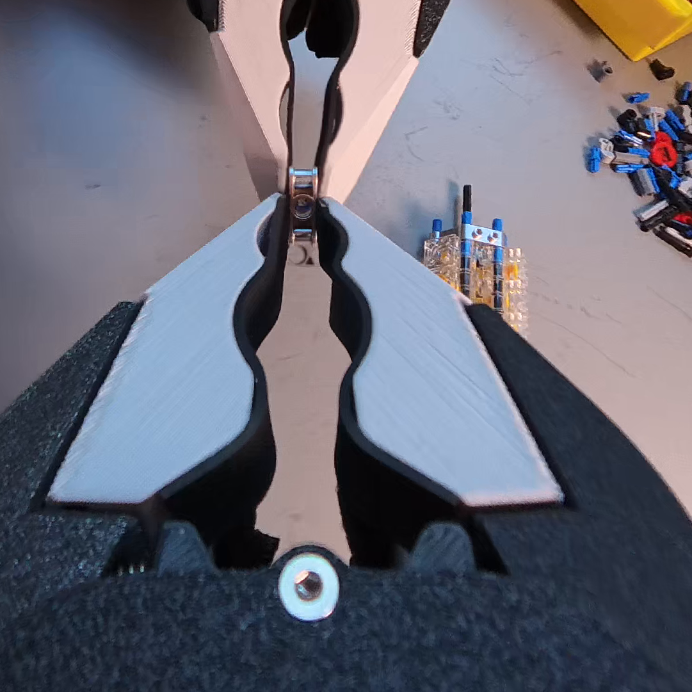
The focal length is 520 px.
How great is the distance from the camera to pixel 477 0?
0.32 m

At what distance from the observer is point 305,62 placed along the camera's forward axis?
0.898ft

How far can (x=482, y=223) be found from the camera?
27.7 cm

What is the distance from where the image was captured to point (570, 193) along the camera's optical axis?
296mm

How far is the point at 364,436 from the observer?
75 mm

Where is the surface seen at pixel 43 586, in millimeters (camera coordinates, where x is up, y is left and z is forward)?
(-25, 33, 59)

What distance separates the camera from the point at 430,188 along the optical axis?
0.900 ft

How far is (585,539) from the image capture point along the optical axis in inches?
2.64

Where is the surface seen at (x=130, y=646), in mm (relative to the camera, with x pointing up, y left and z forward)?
(-27, 20, 52)

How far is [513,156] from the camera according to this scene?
0.959ft

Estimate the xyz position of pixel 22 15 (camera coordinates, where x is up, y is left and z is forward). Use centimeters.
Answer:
(17.8, 17.4, 23.8)

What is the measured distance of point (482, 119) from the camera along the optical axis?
294 millimetres
